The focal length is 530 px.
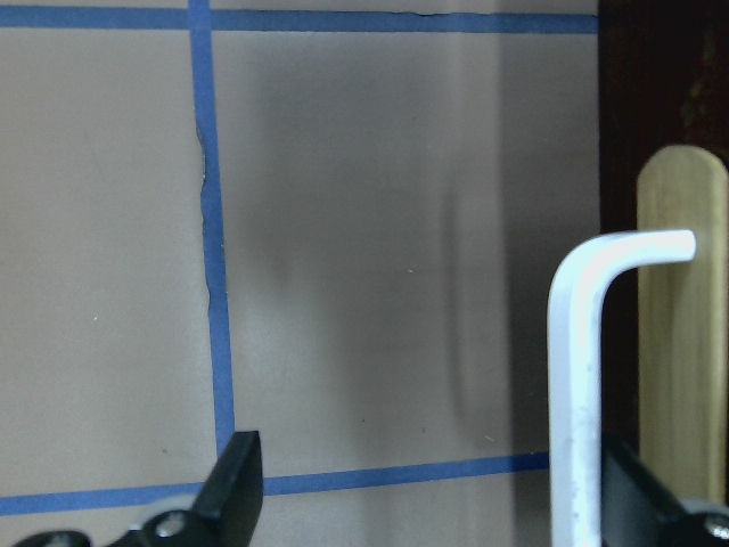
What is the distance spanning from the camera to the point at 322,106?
0.272 metres

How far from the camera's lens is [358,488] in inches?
11.71

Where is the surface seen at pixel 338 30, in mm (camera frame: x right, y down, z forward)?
(-18, -122, 268)

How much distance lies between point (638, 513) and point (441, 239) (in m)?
0.191

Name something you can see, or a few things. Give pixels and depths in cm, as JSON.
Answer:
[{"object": "white L-shaped hook", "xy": [570, 366], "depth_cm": 13.5}, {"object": "pale wood strip", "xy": [681, 342], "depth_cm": 15.4}]

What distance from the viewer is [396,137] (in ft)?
0.915

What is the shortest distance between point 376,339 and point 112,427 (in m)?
0.145

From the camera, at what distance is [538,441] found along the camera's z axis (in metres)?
0.309

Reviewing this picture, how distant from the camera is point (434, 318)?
0.293m

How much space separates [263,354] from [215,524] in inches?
7.10

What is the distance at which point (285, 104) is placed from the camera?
0.882ft

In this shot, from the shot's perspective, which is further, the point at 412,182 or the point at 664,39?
the point at 412,182

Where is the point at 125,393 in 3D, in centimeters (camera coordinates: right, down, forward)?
(-12.8, 6.3, 27.5)

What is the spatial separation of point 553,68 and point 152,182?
0.218 meters

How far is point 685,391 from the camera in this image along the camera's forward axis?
153 mm

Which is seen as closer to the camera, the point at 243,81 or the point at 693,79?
the point at 693,79

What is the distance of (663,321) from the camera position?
0.524 ft

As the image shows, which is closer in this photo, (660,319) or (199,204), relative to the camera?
(660,319)
